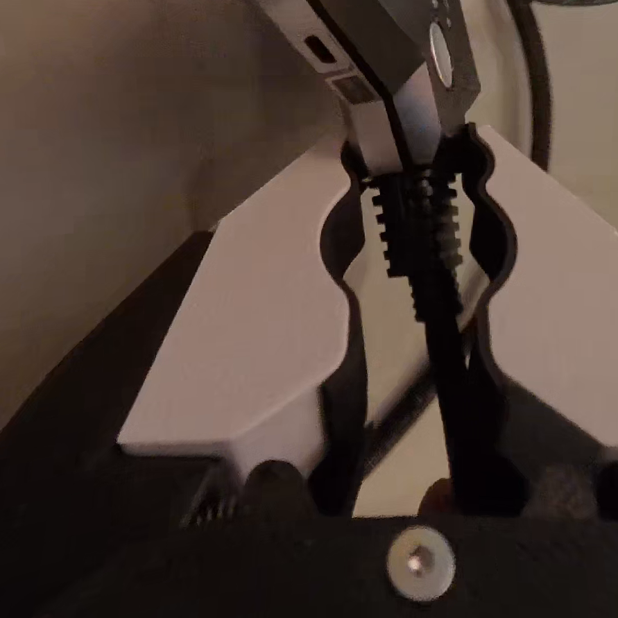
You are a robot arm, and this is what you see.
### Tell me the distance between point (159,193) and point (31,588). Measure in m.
0.096 m or so.

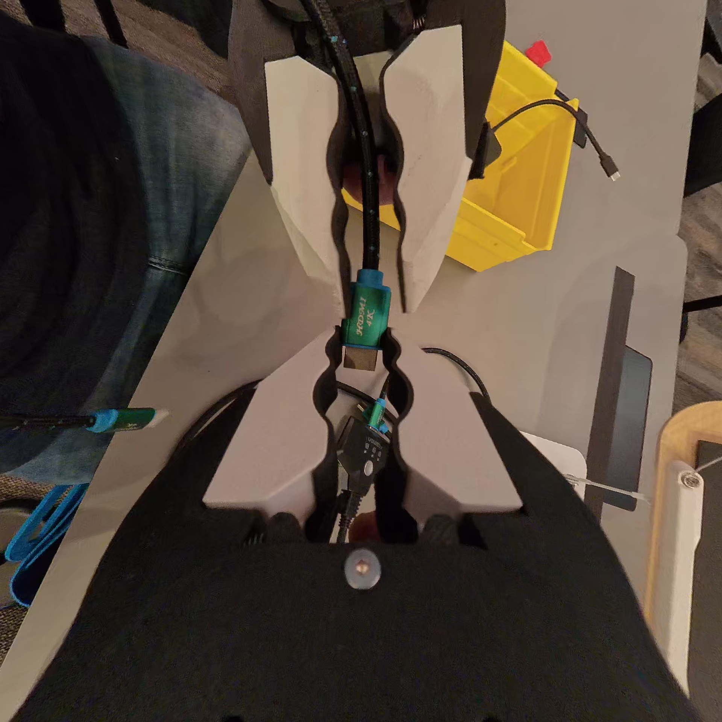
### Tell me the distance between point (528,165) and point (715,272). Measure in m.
2.476 m or so.

